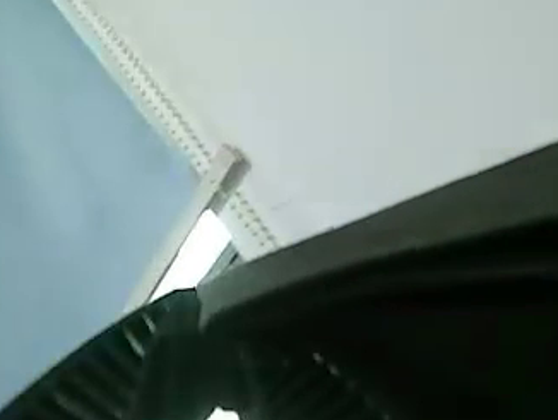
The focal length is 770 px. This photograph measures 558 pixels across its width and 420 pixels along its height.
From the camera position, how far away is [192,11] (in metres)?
0.671

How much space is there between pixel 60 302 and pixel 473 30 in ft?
1.806

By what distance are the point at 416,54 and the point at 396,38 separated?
0.067ft

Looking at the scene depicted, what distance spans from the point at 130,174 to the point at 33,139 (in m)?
0.176

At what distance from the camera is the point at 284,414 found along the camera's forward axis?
0.101 meters

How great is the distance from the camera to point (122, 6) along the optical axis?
73.0cm

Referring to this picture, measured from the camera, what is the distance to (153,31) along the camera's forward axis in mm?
705

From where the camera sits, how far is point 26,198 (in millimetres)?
883

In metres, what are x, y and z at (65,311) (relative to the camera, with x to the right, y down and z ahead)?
(-0.235, 0.111, 0.847)

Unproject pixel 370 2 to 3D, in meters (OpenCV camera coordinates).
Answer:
(0.067, -0.151, 0.558)

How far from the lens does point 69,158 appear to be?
0.824 metres

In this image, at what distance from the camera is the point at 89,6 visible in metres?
0.759

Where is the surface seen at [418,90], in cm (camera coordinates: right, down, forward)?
(9.7, -8.4, 54.0)

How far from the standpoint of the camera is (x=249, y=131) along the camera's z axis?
25.30 inches

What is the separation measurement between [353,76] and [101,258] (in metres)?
0.363

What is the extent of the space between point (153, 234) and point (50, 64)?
24.1cm

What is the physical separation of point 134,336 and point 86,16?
2.272 ft

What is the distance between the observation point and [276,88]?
2.034ft
